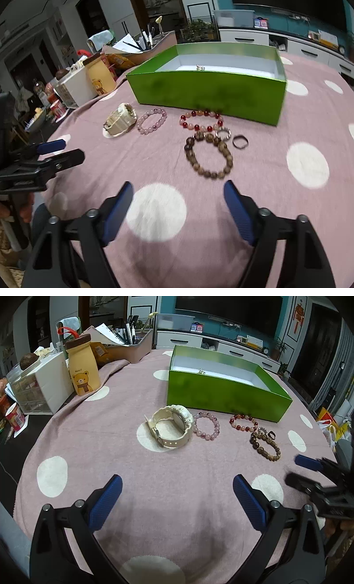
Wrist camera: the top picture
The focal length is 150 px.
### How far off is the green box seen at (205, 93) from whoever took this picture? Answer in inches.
approximately 8.1 in

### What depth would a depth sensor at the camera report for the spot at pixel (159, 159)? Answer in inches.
approximately 7.7 in

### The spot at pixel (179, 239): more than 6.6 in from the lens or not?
no

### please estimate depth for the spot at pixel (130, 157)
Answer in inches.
approximately 8.3 in

